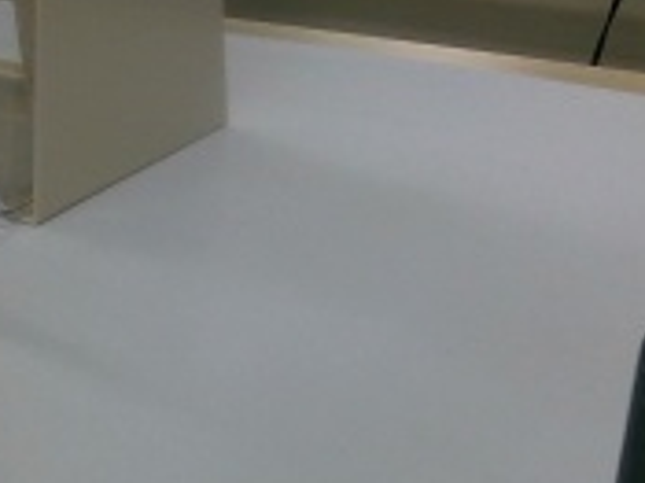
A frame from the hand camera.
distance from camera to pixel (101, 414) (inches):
8.1
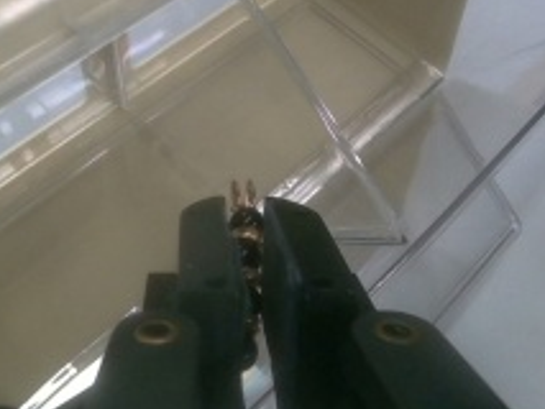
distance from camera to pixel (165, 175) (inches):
9.1
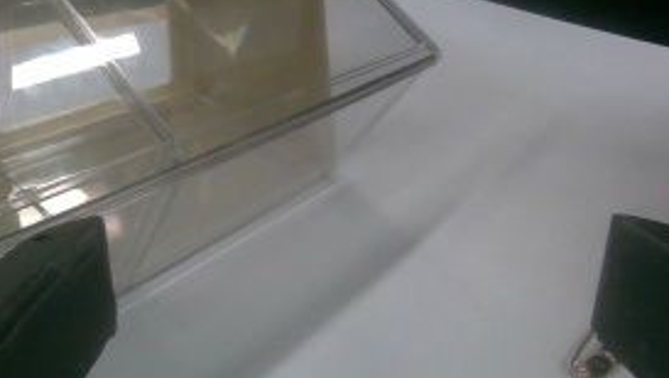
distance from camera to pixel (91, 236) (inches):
3.1
